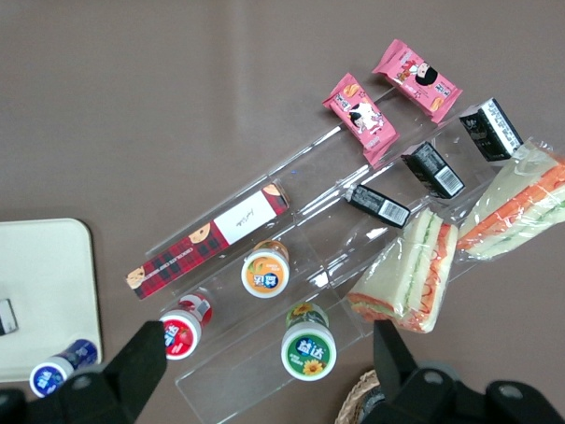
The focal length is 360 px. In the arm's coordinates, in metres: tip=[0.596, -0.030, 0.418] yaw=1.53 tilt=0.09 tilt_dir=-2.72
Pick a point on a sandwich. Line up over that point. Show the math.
Sandwich: pixel (525, 205)
Going straight down, the gripper lands at: (301, 221)
Offset right in the image ≈ 0.229 m
Offset up in the image ≈ 0.033 m
Image right, in the arm's axes = (cos(yaw), sin(yaw)) = (cos(1.53), sin(1.53)) = (0.041, 0.999)
Image up, in the arm's axes = (-sin(yaw), cos(yaw)) = (-0.999, 0.041)
Move = offset right × image right + offset up × image up = 0.229 × (0.041, 0.999) + 0.033 × (-0.999, 0.041) = (-0.024, 0.230) m
Target = tip + move = (0.596, -0.030) + (-0.024, 0.230) = (0.572, 0.200) m
Length of the move = √((-0.024)² + 0.230²) = 0.231 m
Already lined up (within 0.02 m)? 0.231 ≥ 0.02, so no
